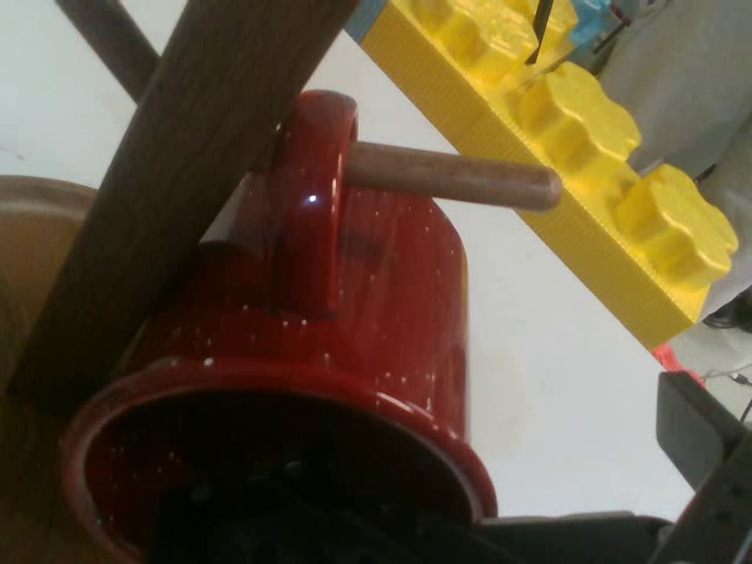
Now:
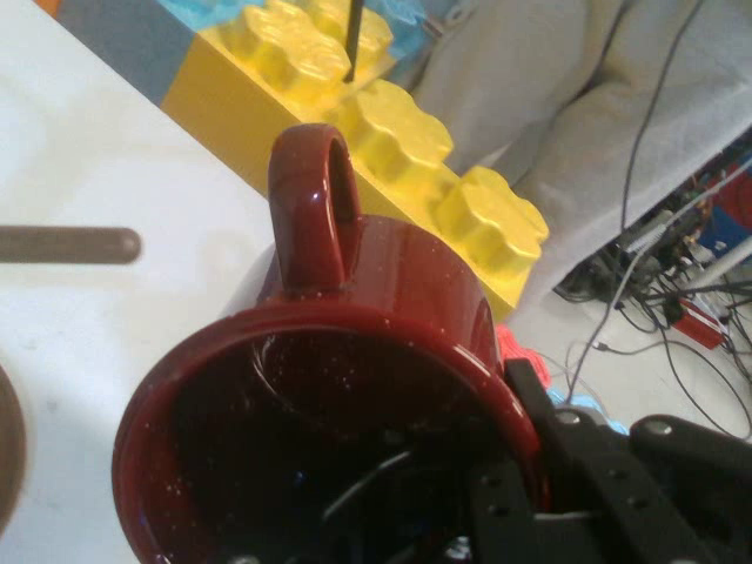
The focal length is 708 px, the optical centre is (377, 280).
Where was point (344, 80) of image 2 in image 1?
[527, 61]
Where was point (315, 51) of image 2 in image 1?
[505, 26]
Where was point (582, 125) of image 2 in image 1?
out of view
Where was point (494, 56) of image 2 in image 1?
[693, 48]
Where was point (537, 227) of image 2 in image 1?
[727, 238]
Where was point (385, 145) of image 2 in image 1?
[573, 132]
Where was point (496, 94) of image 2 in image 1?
[689, 89]
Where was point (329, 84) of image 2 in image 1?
[515, 63]
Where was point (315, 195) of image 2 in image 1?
moved
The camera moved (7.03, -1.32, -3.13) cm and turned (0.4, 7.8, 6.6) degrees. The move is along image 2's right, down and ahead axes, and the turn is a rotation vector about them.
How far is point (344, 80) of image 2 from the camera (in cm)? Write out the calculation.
Match in image 1: (527, 61)
Lens distortion: small
Without the rotation = (527, 61) rotated by (-0.4, -7.8, -6.6) degrees = (403, 60)
Shift in x = 403 − 344 = 59 px
Pixels from centre = 403 − 377 = 26 px
Depth = (focal length × move right − pixels from centre × move ahead) ÷ shift = (708 × 7.03 − 26 × (-3.13)) ÷ 59 = (4977.24 − (-81.38)) ÷ 59 = 5058.62 ÷ 59 = 85.7 cm
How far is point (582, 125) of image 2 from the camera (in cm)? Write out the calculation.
Match in image 1: out of view, so can't triangulate
Depth ≈ 89.2 cm
